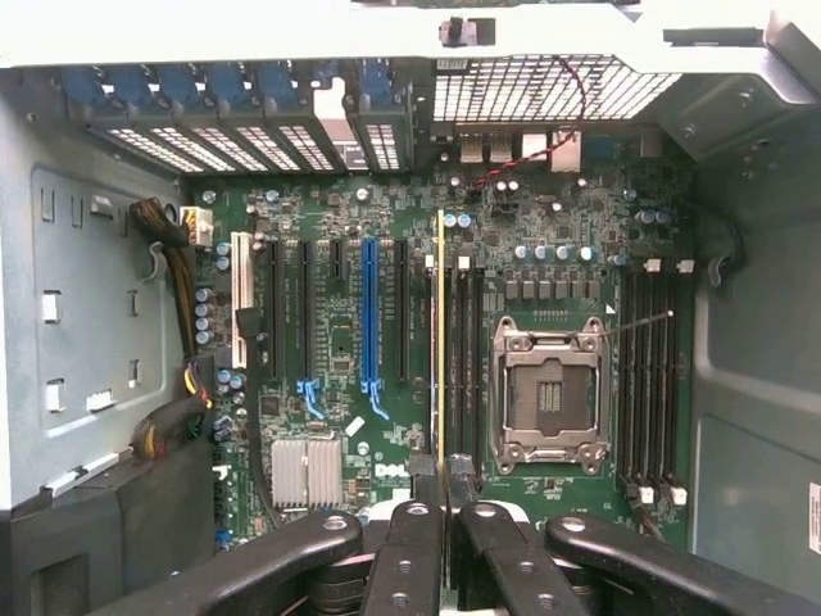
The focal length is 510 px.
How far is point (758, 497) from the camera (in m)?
0.262
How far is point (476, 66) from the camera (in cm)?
21.7
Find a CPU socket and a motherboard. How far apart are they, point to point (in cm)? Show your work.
CPU socket: at (548, 375), depth: about 32.3 cm
Motherboard: at (500, 321), depth: about 32.5 cm
Difference in the image plane: about 4.6 cm
Depth difference = 32.5 - 32.3 = 0.2 cm
Straight-line distance = sqrt(difference in the image plane^2 + depth difference^2) = sqrt(4.6^2 + 0.2^2) = 4.6 cm
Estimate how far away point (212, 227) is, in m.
0.326
